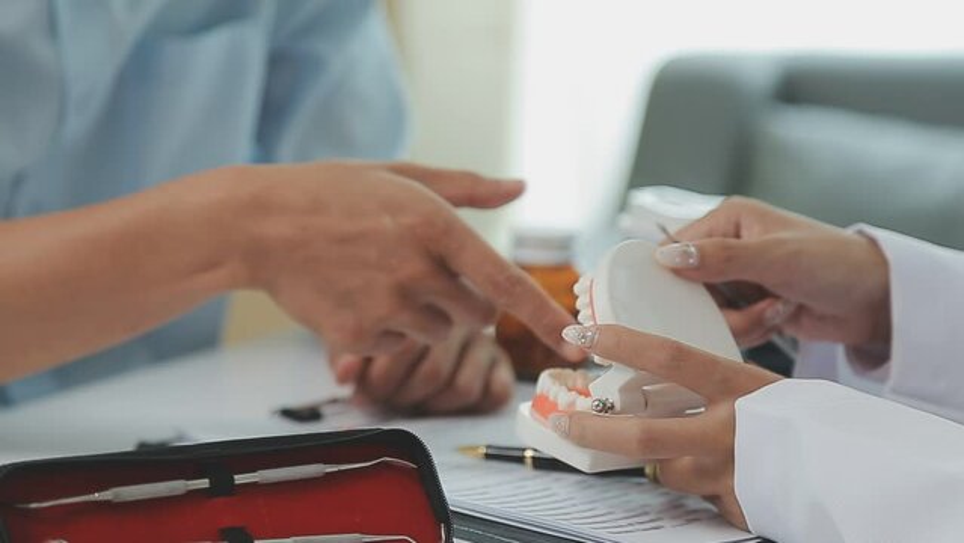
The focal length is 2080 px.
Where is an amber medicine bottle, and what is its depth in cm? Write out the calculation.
Position in the image: (555, 282)
Edges: (524, 379), (552, 230)
Apparent span = sqrt((552 - 524)**2 + (379 - 230)**2) = 152 px
Physical span ~ 9.0 cm
Distance from the camera = focal length * physical span / apparent span = 2080 * 9.0 / 152 = 123.2 cm
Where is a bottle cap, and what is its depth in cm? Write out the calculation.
Position in the image: (543, 246)
Edges: (513, 248), (574, 243)
Apparent span = sqrt((574 - 513)**2 + (248 - 243)**2) = 61 px
Physical span ~ 3.6 cm
Distance from the camera = focal length * physical span / apparent span = 2080 * 3.6 / 61 = 122.8 cm
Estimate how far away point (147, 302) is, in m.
1.161
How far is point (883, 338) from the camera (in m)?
1.075
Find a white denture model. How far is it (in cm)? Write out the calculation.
Position in the image: (625, 385)
Edges: (555, 454), (676, 276)
Apparent span = sqrt((676 - 555)**2 + (454 - 276)**2) = 215 px
Physical span ~ 9.9 cm
Distance from the camera = focal length * physical span / apparent span = 2080 * 9.9 / 215 = 95.8 cm
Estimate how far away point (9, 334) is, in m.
1.149
